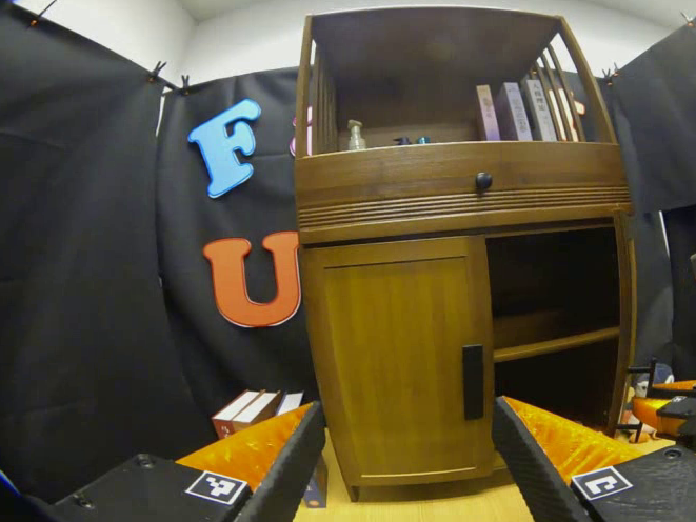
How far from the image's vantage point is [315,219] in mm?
476

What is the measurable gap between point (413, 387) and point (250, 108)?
1.007 m

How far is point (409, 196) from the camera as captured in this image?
460 millimetres

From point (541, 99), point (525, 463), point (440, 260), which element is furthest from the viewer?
point (541, 99)

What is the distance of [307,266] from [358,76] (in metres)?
0.604

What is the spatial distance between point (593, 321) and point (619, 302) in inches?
3.72

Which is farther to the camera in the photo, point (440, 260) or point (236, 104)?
point (236, 104)

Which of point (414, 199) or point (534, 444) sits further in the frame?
point (414, 199)

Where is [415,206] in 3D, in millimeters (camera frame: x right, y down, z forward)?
(93, -86, 458)

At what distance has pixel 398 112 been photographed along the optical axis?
813mm

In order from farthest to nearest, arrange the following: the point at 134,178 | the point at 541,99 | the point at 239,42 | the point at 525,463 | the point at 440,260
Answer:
the point at 239,42
the point at 134,178
the point at 541,99
the point at 440,260
the point at 525,463

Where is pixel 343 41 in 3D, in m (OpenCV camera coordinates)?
(-0.038, -0.544, 0.598)

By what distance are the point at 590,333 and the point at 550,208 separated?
26.0 centimetres

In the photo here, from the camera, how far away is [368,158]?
473mm

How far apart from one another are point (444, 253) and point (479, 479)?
21.39 inches

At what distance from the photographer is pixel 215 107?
3.217ft

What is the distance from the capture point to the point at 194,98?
3.262ft

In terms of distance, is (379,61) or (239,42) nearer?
(379,61)

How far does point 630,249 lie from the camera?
15.39 inches

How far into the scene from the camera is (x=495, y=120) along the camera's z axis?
0.620m

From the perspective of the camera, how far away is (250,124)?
3.157ft

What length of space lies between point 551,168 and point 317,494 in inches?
30.50

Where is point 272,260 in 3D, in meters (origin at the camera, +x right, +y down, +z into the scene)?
(-0.217, -0.001, 0.943)
